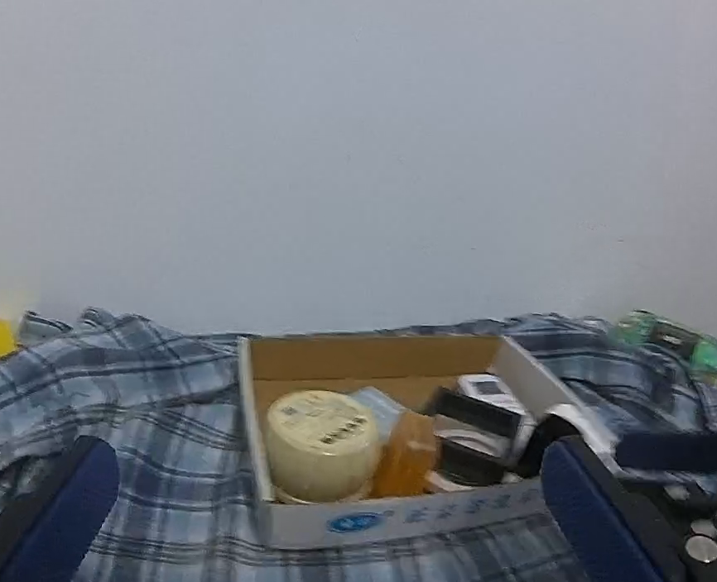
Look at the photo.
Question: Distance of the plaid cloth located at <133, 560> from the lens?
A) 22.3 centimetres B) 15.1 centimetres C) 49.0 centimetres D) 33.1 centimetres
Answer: A)

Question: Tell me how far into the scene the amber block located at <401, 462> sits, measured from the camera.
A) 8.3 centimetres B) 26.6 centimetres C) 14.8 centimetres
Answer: B)

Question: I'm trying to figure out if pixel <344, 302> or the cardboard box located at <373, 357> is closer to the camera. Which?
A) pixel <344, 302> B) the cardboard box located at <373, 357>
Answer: B)

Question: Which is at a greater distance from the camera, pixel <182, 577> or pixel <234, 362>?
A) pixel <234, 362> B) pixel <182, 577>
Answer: A)

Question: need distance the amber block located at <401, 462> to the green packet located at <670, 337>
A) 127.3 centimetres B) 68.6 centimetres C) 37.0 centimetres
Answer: C)

